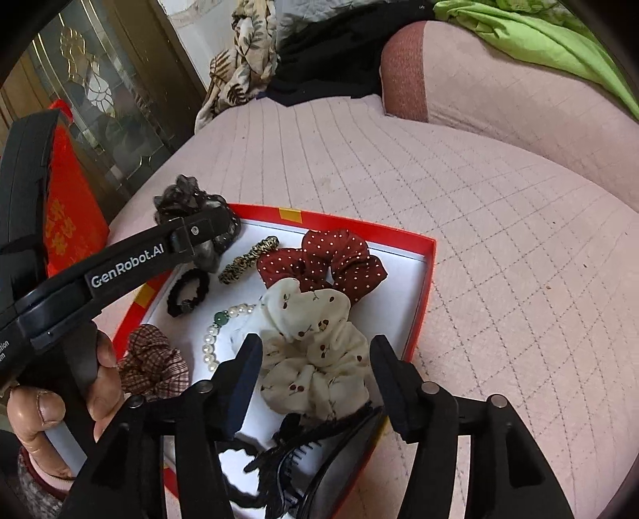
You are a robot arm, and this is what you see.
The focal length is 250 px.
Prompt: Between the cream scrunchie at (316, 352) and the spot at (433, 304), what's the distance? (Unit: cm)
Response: The straight-line distance between the cream scrunchie at (316, 352) and the spot at (433, 304) is 10.3 cm.

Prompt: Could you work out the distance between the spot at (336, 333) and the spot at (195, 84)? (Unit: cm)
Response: From the spot at (336, 333) to the spot at (195, 84) it is 119.8 cm.

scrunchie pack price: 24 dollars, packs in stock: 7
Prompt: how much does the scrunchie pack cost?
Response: the scrunchie pack costs 24 dollars.

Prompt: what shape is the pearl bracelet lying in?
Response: a curved loop

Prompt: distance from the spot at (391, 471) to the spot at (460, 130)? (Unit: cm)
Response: Straight-line distance, the spot at (391, 471) to the spot at (460, 130): 46.7 cm.

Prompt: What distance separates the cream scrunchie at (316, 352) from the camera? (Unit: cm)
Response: The distance between the lens and the cream scrunchie at (316, 352) is 13.5 cm.

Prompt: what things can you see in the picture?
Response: there's a shallow red-edged box of scrunchies, hair ties, a pearl bracelet and black hair clips, plus a quilted pink surface, some piled fabrics, a hand and a black gripper.

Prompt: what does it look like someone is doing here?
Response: someone seems to be using a hand-held gripper to pick up or sort hair accessories in a box.

